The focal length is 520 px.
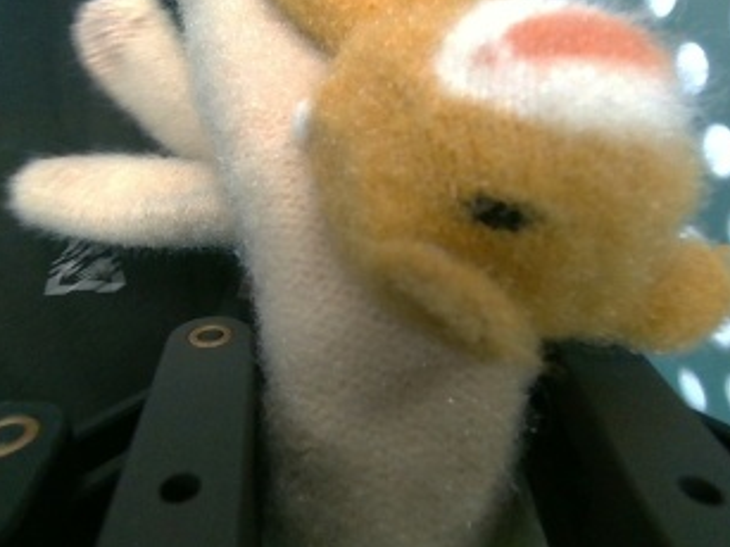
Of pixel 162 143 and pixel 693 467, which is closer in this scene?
pixel 693 467

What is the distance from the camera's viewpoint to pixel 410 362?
67mm

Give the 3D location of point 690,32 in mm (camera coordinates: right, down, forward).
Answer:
(53, -39, 86)

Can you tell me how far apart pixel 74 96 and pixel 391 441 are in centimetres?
10.6

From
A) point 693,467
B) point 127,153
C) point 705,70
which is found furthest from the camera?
point 127,153

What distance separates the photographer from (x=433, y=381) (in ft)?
0.22

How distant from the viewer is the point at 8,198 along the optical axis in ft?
0.36

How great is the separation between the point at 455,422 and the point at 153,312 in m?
0.08

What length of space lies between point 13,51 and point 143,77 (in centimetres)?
4.8

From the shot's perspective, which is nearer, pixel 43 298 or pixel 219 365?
pixel 219 365

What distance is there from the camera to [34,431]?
0.188 feet

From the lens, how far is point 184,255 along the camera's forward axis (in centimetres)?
11.3

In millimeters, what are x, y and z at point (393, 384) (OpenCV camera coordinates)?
(4, 14, 68)

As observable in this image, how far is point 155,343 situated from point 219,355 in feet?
0.16

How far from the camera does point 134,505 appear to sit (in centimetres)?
4.8

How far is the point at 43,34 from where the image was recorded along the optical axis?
0.12 m

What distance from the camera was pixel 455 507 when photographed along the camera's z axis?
71mm
